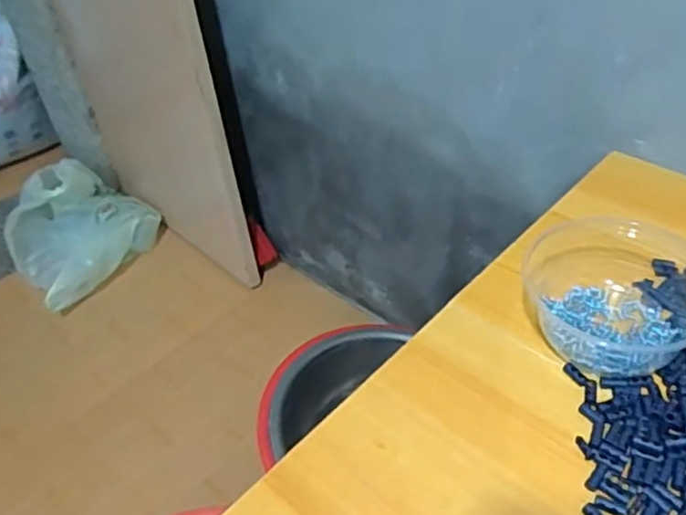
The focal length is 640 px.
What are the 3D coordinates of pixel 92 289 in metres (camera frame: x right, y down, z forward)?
(-0.487, 0.063, 1.283)

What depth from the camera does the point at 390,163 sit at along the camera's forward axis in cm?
94.2

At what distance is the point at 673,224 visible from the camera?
57.4 centimetres

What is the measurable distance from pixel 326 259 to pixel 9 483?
615mm

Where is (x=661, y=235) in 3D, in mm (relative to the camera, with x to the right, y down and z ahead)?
(282, -20, 554)

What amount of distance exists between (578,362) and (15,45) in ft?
4.593

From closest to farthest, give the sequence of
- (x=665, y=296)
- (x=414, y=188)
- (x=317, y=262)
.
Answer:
(x=665, y=296)
(x=414, y=188)
(x=317, y=262)

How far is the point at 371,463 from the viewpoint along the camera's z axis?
0.421m

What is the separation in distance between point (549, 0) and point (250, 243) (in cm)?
74.1

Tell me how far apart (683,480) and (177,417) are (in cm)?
84.7

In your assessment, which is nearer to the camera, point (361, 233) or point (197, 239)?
point (361, 233)

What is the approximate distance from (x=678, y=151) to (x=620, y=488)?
1.269ft

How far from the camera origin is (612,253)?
1.779 feet

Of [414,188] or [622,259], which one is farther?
[414,188]

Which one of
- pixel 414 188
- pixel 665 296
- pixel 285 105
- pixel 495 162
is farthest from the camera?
pixel 285 105

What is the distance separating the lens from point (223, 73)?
1.098 metres

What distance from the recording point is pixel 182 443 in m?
1.019

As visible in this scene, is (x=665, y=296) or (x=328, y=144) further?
(x=328, y=144)

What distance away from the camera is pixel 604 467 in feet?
1.300

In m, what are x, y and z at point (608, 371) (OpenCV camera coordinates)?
(0.187, 0.080, 0.445)

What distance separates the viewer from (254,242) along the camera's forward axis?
1233 millimetres

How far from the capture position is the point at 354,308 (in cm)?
121.5

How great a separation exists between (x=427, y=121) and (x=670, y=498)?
57.6cm
